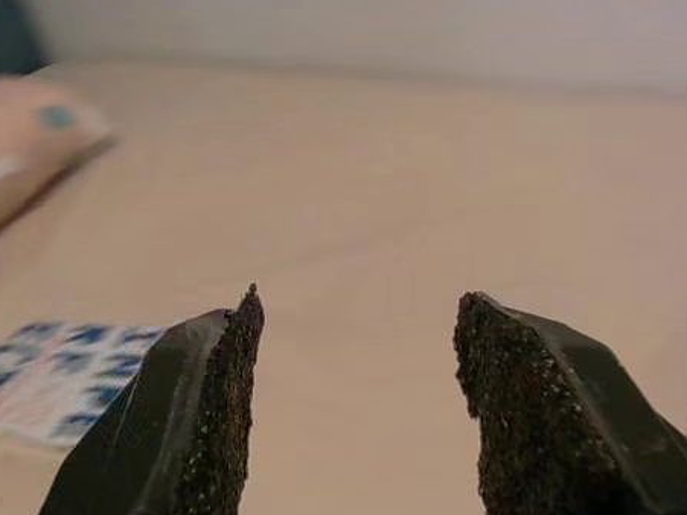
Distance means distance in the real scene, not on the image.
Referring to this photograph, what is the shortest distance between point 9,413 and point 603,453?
0.571 m

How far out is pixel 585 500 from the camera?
0.216 ft

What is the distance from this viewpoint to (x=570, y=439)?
0.228 feet

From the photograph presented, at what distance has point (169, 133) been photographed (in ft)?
2.944

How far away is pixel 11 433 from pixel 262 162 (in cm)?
44.0

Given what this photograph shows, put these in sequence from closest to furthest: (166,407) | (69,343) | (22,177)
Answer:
(166,407) < (69,343) < (22,177)

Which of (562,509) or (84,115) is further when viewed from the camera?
(84,115)

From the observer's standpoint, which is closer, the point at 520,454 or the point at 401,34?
the point at 520,454

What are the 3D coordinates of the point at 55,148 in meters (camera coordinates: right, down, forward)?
(-0.388, -0.147, 0.814)

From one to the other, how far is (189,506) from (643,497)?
0.044 m

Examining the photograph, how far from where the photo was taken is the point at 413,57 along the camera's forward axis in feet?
2.982

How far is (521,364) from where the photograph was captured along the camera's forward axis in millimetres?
84

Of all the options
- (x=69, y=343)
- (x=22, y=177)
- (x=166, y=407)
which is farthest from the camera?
(x=22, y=177)

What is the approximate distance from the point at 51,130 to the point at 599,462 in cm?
87.7

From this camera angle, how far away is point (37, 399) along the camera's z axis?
0.531m

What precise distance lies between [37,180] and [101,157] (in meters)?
0.102

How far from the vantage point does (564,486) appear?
0.070 meters

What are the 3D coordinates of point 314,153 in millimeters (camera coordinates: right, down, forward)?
(-39, -133, 804)

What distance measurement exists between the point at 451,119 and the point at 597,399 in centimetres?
78.8

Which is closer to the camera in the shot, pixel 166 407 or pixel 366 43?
pixel 166 407

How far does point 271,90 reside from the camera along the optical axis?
95.3 cm

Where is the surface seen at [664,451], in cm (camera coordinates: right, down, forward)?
(3.2, 2.0, 6.5)

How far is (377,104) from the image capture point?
34.41 inches
